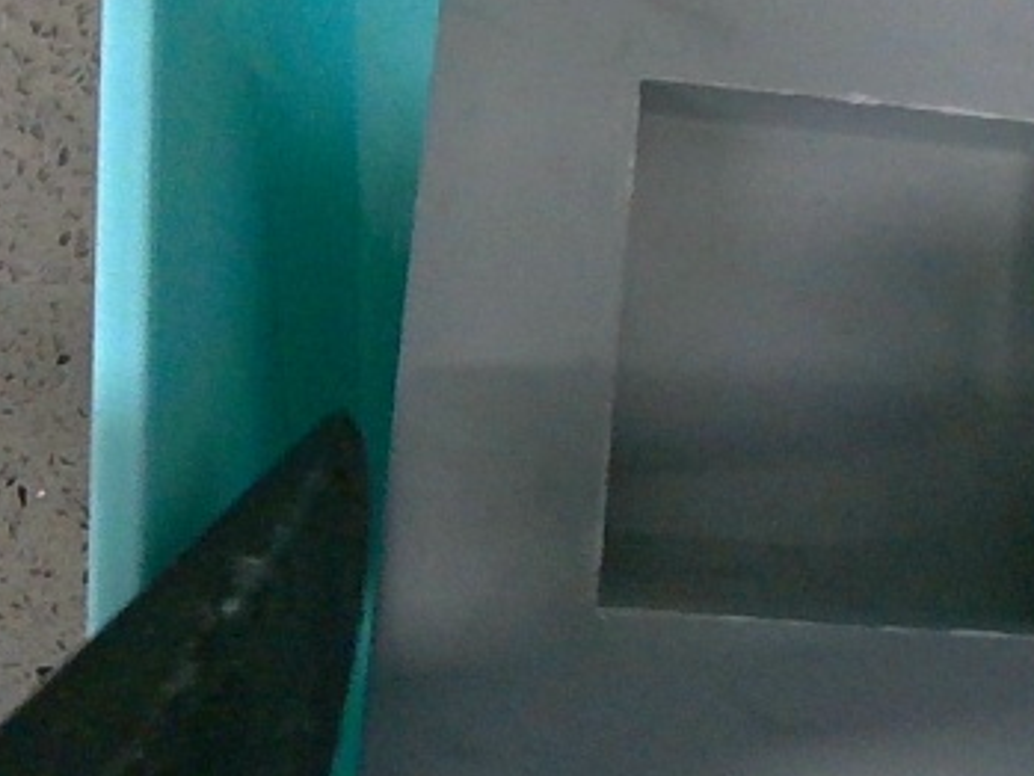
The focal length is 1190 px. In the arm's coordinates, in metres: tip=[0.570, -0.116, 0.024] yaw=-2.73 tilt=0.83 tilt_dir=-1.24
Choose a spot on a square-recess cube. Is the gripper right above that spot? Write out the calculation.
Square-recess cube: pixel (819, 214)
Where the gripper would land: (692, 462)
Error right in the image: about 0.012 m
Error up in the image: about 0.025 m
Image right, in the arm's axes = (cos(yaw), sin(yaw)) = (cos(-2.73), sin(-2.73)) = (-0.916, -0.400)
Image up, in the arm's axes = (-sin(yaw), cos(yaw)) = (0.400, -0.916)
Move = error right * image right + error up * image up = 0.012 * (-0.916, -0.400) + 0.025 * (0.400, -0.916) = (-0.001, -0.028) m
Goal = tip + move = (0.570, -0.116) + (-0.001, -0.028) = (0.569, -0.144) m
Distance to move = sqrt((-0.001)^2 + (-0.028)^2) = 0.028 m
Lined up (within 0.02 m)? 0.028 >= 0.02, so no
